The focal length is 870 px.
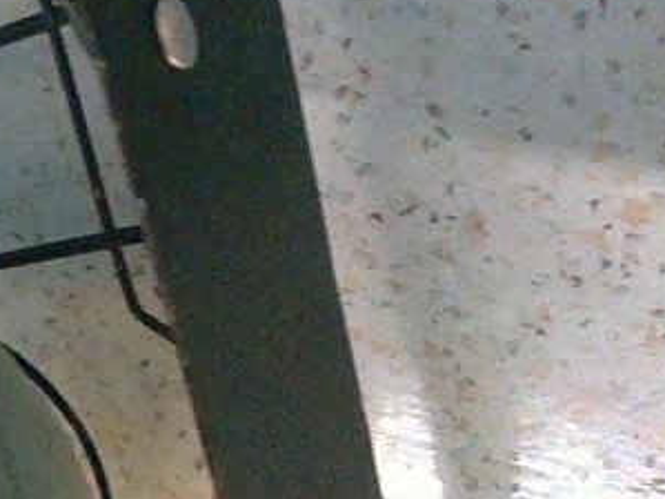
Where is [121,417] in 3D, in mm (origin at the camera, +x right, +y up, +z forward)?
(-45, -36, 180)

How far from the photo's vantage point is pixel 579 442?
15.0cm

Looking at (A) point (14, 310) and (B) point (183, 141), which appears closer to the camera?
(B) point (183, 141)

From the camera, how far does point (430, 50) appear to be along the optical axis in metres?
0.14

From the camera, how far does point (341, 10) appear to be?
0.14m

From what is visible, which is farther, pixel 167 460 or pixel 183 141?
pixel 167 460

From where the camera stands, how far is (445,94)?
14.1 centimetres

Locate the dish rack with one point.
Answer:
[185,248]

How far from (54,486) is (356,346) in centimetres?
6.4

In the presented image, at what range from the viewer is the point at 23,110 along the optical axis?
0.549 ft

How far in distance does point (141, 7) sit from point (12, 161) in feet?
0.29

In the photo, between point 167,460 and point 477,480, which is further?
point 167,460

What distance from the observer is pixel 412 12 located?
0.457 feet

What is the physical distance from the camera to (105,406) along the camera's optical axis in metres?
0.18

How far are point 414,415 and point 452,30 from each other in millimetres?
67

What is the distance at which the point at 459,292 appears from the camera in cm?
14.9

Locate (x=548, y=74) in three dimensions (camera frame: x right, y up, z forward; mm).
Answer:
(32, 26, 136)

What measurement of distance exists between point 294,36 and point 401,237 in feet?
0.12
